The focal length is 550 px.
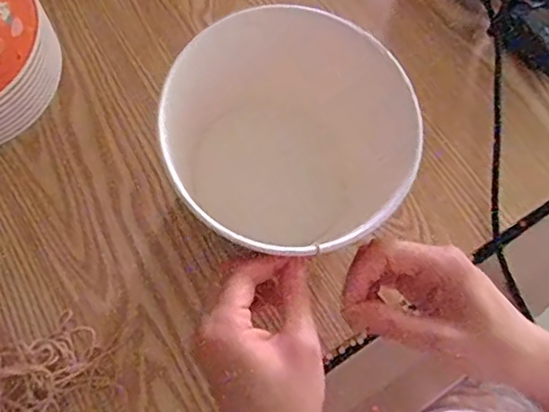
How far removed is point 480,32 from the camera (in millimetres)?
516

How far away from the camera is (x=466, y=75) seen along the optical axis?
514 mm

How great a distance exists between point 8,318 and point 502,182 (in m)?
0.414

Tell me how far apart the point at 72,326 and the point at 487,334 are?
0.286 m

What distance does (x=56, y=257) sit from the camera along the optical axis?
0.434 meters

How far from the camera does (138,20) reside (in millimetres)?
499

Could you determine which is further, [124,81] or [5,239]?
[124,81]

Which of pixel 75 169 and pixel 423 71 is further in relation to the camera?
pixel 423 71

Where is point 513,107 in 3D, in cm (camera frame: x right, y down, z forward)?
(21.2, -9.1, 50.5)

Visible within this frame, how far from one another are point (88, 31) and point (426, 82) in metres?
0.322

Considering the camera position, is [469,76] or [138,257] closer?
[138,257]

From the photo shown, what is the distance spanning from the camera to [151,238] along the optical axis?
17.57 inches

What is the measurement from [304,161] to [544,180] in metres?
0.215

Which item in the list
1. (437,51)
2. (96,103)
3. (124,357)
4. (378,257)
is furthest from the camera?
(437,51)

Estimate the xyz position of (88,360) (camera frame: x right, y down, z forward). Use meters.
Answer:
(-0.140, 0.113, 0.415)

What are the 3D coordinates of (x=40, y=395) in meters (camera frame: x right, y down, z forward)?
(-0.168, 0.133, 0.400)

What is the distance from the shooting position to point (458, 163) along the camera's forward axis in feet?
1.606

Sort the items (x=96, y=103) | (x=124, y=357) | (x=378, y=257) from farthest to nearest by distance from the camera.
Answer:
(x=96, y=103), (x=124, y=357), (x=378, y=257)

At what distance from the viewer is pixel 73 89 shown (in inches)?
18.57

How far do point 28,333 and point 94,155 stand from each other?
0.149 metres

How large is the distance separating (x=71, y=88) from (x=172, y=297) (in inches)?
8.15

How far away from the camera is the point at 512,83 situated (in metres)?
0.508

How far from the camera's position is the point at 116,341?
423 mm
